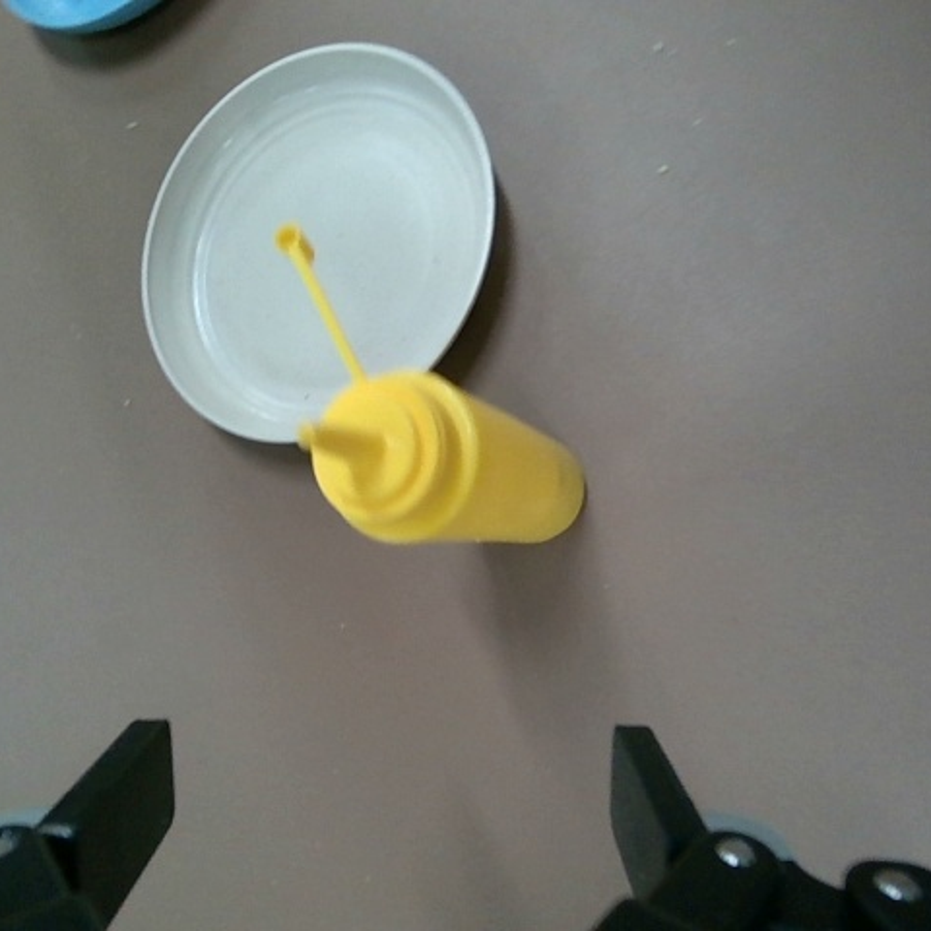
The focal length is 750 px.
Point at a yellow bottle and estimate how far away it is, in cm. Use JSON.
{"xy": [416, 460], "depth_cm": 18.8}
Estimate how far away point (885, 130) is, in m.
0.29
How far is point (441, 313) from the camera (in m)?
0.34
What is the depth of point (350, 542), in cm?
36.4
